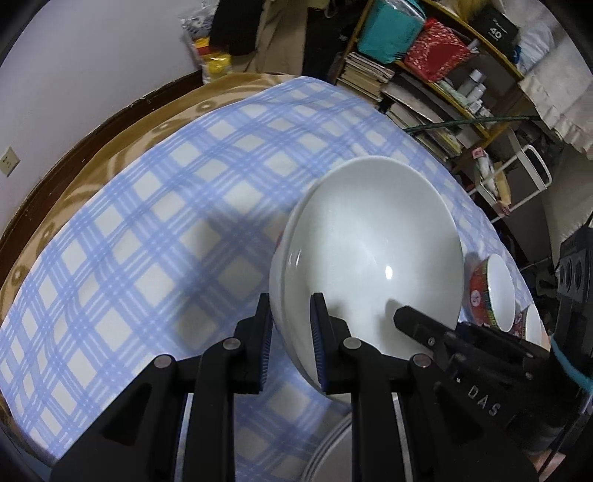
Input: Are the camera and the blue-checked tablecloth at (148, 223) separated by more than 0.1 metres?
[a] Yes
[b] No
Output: a
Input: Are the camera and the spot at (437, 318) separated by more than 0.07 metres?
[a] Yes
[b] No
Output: a
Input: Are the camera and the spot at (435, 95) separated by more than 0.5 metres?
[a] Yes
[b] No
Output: a
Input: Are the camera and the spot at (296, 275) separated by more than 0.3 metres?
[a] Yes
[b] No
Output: b
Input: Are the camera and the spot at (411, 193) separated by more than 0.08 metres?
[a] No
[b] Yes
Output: b
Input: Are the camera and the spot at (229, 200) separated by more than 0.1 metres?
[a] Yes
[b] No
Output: a
